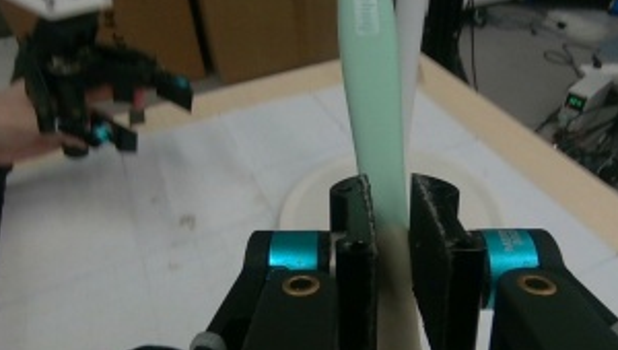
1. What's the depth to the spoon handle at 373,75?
4.5 inches
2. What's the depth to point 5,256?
16.9 inches
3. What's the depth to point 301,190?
17.8 inches
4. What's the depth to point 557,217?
16.1 inches
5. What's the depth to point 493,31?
90.7 inches
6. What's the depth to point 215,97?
26.2 inches
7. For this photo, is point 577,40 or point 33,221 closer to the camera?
point 33,221
